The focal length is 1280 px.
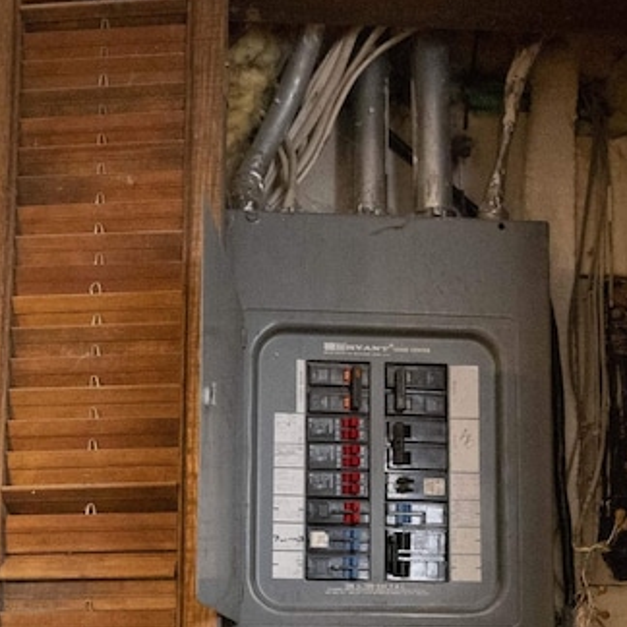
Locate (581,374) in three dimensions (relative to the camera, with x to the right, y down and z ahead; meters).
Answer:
(0.36, 0.08, 1.69)

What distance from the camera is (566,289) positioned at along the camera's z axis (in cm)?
174

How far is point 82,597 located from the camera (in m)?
1.45

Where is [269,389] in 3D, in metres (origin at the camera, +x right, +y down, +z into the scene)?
(-0.05, 0.09, 1.54)

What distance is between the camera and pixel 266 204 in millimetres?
1649

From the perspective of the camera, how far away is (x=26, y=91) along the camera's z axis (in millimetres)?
1572

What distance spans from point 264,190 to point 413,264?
8.5 inches

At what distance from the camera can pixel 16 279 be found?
60.2 inches

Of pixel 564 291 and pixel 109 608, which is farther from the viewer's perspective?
pixel 564 291

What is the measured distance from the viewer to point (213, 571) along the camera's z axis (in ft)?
4.30

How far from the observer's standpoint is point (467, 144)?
5.72 feet

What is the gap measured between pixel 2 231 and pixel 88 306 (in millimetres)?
138

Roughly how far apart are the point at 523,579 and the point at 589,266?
459 millimetres

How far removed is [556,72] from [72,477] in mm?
867

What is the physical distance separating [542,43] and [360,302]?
1.53ft

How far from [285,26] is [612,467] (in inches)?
28.4

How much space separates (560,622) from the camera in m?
1.61

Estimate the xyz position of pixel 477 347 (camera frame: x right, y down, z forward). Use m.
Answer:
(0.20, 0.04, 1.57)

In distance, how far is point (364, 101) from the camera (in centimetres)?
171
